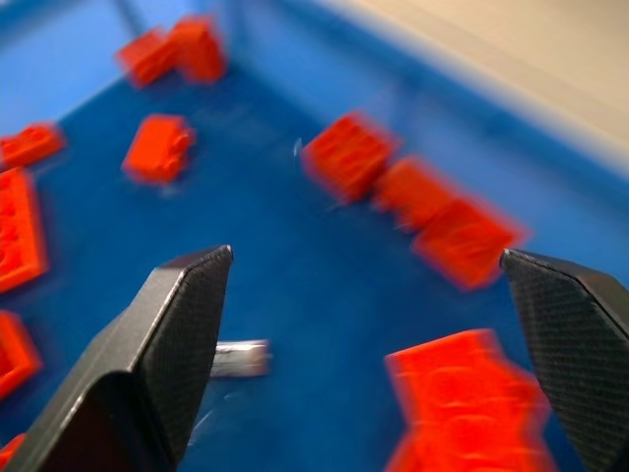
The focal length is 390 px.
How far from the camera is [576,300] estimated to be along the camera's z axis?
0.072 metres

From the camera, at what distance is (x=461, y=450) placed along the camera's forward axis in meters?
0.119

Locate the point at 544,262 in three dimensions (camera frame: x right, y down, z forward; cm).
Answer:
(5.2, 0.6, 8.5)

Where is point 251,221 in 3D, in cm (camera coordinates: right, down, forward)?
(-3.0, -0.7, 20.0)

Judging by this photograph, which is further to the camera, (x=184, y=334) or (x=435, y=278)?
(x=435, y=278)

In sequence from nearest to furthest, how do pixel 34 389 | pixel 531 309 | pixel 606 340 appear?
pixel 606 340, pixel 531 309, pixel 34 389

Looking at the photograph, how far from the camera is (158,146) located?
21.5 cm

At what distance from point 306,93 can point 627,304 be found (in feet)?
0.626

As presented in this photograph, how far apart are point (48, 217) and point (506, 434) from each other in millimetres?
236

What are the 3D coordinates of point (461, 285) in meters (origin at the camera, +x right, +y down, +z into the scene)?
(0.067, 0.022, 0.170)

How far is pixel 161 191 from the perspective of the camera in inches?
8.41

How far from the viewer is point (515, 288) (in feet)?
0.318

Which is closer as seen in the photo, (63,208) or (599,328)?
(599,328)

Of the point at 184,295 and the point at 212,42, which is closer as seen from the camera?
the point at 184,295

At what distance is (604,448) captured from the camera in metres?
0.067

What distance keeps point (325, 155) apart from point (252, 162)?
0.046 m

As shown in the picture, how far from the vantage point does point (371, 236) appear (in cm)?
18.8

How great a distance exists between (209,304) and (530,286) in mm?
73

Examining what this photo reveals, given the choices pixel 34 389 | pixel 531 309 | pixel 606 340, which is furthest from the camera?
pixel 34 389

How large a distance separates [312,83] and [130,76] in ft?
0.395

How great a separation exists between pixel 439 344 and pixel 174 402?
0.332 ft

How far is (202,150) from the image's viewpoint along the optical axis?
222mm

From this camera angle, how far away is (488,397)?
0.409ft
